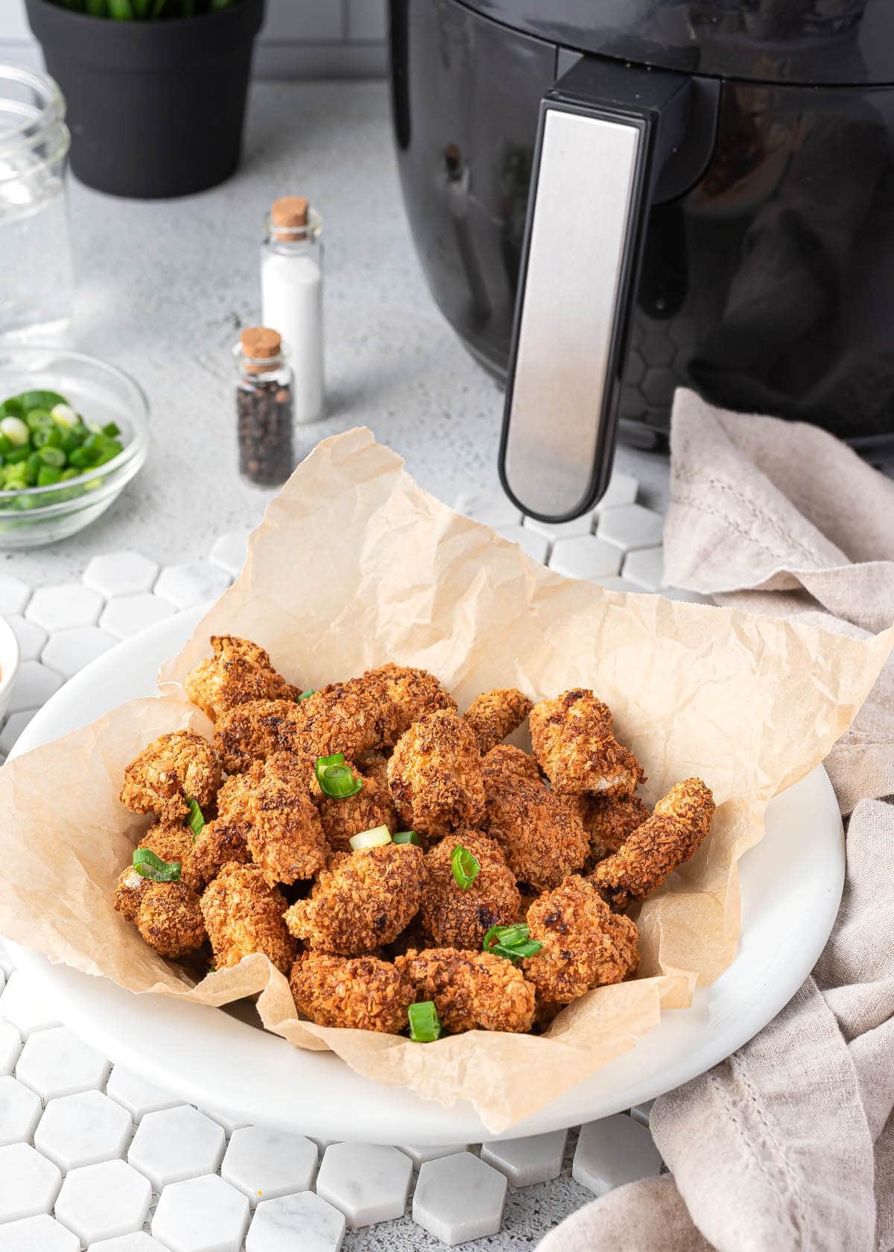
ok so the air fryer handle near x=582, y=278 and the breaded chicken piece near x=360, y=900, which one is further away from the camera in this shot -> The air fryer handle.
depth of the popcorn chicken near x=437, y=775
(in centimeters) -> Roughly 62.9cm.
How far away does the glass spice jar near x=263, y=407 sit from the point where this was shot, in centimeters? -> Roughly 86.4cm.
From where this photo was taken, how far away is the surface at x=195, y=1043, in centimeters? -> Roughly 57.7cm.
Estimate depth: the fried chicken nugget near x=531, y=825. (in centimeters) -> Roughly 63.6cm.
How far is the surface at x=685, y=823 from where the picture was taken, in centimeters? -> Roughly 63.1cm.
